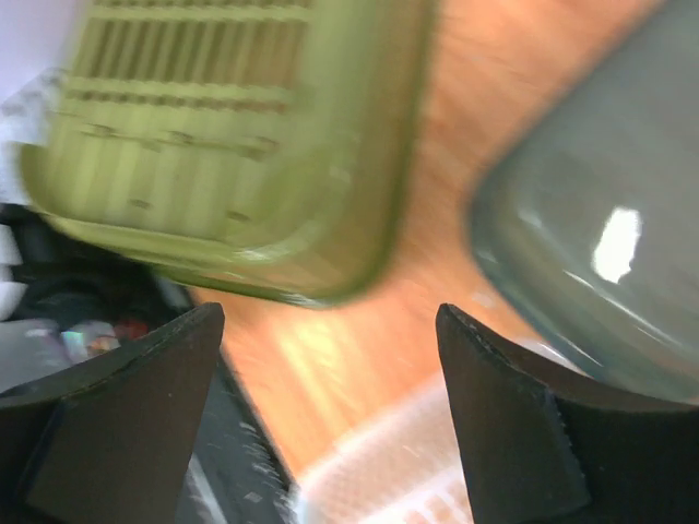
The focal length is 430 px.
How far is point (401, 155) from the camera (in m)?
0.385
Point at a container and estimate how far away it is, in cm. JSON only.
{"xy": [226, 150], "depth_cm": 26.6}
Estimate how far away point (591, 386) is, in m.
0.078
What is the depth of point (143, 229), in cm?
27.3
